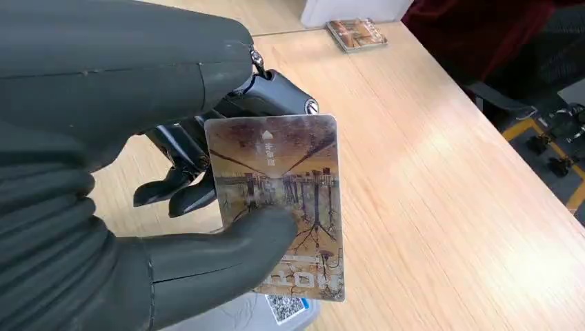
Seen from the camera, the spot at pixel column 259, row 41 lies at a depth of 34.3 centimeters.
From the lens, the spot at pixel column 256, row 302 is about 19.4 centimeters away.
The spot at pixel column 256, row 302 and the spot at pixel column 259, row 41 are 27.9 centimeters apart.
